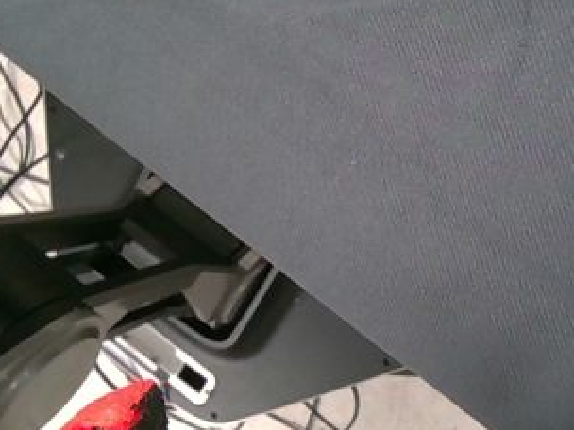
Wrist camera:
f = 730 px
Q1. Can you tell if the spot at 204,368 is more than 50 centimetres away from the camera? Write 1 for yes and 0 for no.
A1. 1

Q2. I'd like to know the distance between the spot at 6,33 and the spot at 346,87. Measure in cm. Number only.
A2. 10.6

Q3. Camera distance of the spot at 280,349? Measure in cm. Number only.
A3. 94.7

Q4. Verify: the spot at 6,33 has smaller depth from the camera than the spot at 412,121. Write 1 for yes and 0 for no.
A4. 0

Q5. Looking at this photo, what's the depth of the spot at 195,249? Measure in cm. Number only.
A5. 82.9

